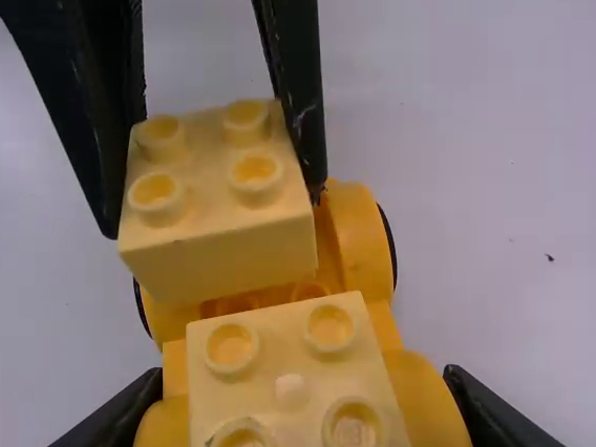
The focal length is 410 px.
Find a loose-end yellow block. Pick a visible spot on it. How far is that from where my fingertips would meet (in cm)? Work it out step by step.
Where the fingertips would meet: at (307, 390), depth ≈ 9.5 cm
Loose-end yellow block: at (213, 209), depth ≈ 6.8 cm
Ahead = object depth − fingertip depth = 6.8 − 9.5 = -2.7 cm
Right of the fingertips ≈ -1.6 cm
Down from the fingertips ≈ -4.0 cm
Straight-line distance = √(ahead² + right² + down²) = √((-2.7)² + (-1.6)² + (-4.0)²) = 5.1 cm
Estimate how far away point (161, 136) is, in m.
0.076
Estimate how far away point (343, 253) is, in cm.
8.9
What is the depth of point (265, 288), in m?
0.084
